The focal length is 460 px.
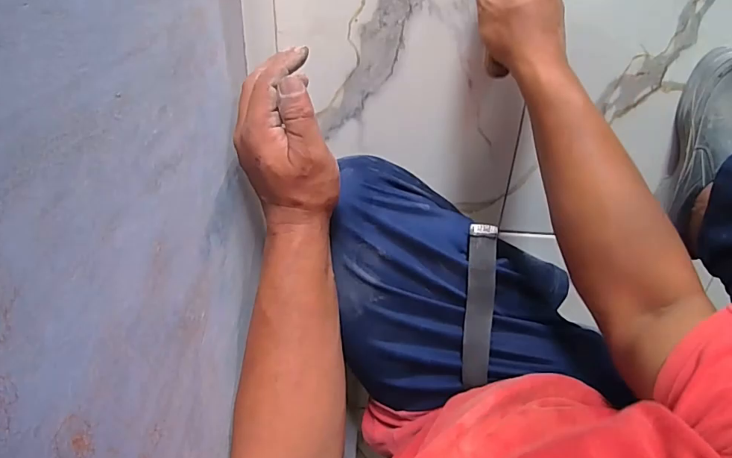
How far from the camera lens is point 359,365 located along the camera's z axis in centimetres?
42.1

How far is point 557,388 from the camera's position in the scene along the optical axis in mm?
309

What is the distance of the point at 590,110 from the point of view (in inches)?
12.60

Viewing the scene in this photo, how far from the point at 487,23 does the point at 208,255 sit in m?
0.29

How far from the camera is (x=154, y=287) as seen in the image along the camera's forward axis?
24.2 cm

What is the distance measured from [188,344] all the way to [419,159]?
1.089 feet

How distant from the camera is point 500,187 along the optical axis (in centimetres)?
52.9

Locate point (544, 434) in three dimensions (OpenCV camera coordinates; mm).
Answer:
(109, 133, 256)

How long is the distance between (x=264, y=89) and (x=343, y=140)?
198 mm

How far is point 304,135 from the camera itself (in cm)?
31.4

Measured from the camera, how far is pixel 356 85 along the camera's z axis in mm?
474

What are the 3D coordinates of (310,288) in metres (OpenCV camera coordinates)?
(-0.041, 0.044, 0.337)

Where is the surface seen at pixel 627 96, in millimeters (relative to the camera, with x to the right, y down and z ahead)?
(299, -149, 451)

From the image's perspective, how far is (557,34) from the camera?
335 millimetres

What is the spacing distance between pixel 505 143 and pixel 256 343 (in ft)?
1.13

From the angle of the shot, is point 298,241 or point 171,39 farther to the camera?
point 298,241

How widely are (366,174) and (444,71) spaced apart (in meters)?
0.16

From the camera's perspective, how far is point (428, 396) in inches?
16.75

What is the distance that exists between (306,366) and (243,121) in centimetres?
18.4
